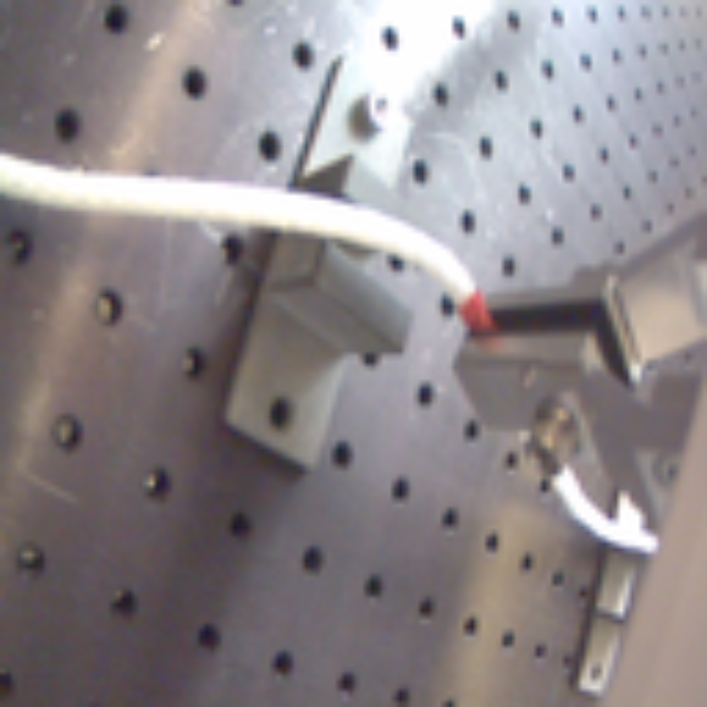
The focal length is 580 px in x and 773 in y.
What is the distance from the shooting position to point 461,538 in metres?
0.198

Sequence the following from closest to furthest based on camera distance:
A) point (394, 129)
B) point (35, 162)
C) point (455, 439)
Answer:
point (35, 162) → point (394, 129) → point (455, 439)

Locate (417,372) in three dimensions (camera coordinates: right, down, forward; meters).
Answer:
(0.018, 0.004, 0.184)

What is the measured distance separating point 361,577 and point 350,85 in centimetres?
11.0

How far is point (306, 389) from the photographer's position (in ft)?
0.511

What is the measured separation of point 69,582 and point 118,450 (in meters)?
0.027

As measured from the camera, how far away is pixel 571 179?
0.783ft

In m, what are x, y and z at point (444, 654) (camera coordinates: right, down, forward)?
(0.030, 0.079, 0.194)

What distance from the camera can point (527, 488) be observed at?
0.720 feet

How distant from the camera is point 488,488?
205 millimetres

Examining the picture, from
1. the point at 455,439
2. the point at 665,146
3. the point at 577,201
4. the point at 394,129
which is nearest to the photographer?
the point at 394,129

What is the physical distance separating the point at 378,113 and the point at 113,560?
116 mm

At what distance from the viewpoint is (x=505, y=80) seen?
0.694ft

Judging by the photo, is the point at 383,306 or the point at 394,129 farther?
the point at 394,129

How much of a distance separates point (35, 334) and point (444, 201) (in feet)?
0.425

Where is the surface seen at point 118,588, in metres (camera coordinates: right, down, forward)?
(-0.058, 0.042, 0.129)

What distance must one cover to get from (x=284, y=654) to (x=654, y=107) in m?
0.287

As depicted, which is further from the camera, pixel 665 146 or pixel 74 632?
pixel 665 146

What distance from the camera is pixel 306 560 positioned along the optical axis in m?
0.173

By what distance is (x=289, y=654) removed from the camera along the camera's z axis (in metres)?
0.159

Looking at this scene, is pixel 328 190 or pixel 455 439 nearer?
pixel 328 190

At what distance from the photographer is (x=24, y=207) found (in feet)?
0.378

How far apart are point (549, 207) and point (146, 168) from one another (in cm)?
16.0
